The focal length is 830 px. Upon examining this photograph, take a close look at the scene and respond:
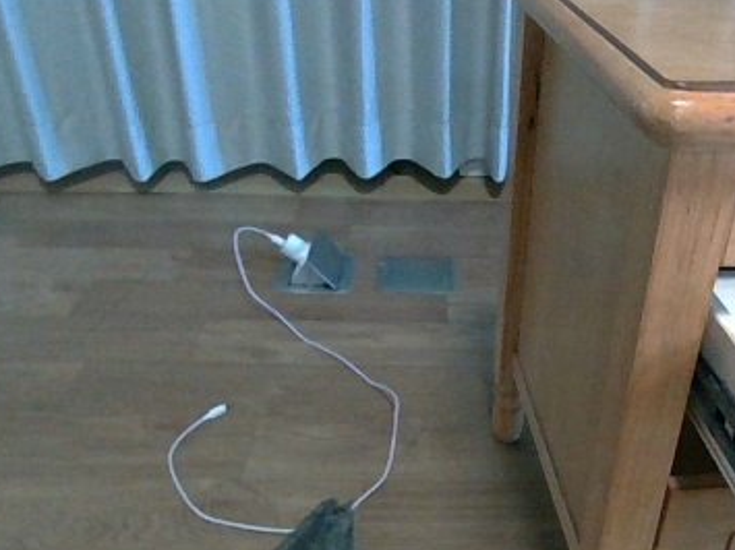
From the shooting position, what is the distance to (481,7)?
151.4cm

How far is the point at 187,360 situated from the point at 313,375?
0.582ft

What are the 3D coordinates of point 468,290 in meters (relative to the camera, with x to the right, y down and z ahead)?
(0.161, 0.025, 1.306)

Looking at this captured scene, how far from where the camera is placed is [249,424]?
1016mm

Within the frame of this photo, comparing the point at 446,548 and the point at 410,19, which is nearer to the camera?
the point at 446,548

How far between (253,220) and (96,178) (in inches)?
15.65

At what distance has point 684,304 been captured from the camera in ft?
1.36

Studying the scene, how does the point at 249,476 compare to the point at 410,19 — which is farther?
the point at 410,19

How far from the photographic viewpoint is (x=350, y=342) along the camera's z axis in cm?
117.7

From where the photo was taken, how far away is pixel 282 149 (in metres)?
1.68

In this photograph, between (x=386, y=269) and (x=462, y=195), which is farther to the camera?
(x=462, y=195)

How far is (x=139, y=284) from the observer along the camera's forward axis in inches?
53.55

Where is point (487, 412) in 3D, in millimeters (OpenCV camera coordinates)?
(150, 172, 1014)

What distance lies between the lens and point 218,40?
1.58m

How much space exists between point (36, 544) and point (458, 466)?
44.7cm

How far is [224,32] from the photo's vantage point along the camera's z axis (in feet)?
5.16

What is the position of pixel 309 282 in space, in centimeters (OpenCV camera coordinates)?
(-8.9, 1.4, 134.0)

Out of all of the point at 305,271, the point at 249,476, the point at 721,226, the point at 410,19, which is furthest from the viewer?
the point at 410,19

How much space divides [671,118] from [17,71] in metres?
1.45

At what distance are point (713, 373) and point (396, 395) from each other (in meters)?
0.65

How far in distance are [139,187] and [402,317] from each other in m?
0.73

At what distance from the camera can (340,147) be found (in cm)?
167.9

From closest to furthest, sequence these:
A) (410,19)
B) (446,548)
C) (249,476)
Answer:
(446,548) < (249,476) < (410,19)
